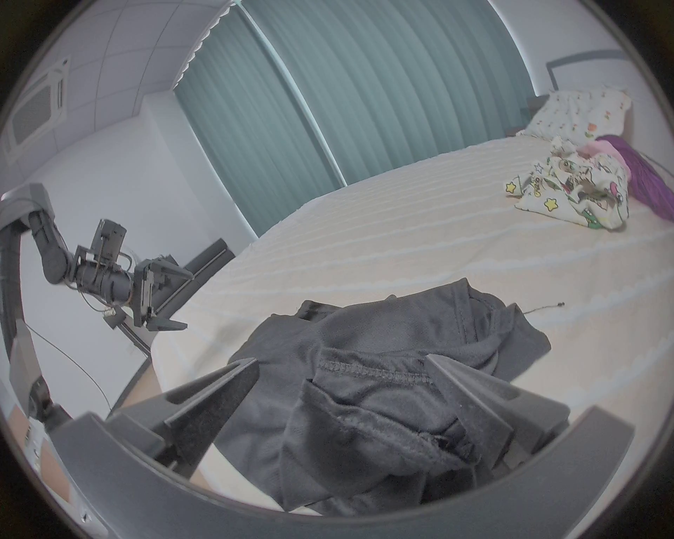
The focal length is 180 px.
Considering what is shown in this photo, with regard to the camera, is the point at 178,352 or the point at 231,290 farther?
the point at 231,290

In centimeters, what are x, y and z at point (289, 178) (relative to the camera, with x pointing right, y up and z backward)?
(-49.3, 94.7, -173.7)

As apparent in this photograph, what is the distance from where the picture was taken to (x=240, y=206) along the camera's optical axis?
2.224 metres

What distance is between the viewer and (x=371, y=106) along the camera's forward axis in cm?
108.4

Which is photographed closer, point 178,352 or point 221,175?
point 178,352

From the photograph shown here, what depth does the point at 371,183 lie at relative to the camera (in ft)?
3.131

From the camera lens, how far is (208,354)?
295 millimetres

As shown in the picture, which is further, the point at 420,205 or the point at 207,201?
the point at 207,201

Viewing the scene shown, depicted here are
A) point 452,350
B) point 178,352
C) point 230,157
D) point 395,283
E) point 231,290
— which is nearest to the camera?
point 452,350

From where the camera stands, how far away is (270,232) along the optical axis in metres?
1.055

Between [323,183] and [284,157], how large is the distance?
47.5 cm

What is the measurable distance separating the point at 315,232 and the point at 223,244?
6.620ft

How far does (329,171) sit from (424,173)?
1.115m

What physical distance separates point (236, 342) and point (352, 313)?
0.245m

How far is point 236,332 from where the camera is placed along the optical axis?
0.317m

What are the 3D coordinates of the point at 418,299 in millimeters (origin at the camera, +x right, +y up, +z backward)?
(80, -29, -168)

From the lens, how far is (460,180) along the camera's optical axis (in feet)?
1.426

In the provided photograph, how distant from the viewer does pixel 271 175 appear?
5.833ft

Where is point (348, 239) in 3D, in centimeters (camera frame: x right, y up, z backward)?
(2.7, 7.3, -43.3)

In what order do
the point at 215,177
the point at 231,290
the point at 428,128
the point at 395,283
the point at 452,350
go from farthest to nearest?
1. the point at 215,177
2. the point at 428,128
3. the point at 231,290
4. the point at 395,283
5. the point at 452,350

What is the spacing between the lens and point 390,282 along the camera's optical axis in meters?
0.246

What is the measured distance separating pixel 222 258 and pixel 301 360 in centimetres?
239.3

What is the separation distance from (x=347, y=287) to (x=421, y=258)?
0.399 ft
